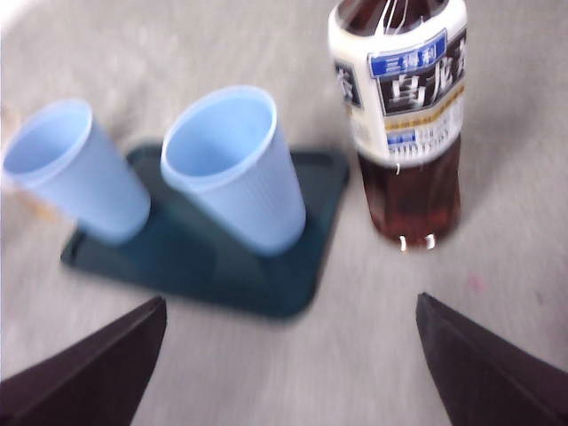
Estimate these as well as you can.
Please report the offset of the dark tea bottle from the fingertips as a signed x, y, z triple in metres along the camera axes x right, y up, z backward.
(0.044, 0.099, -0.048)
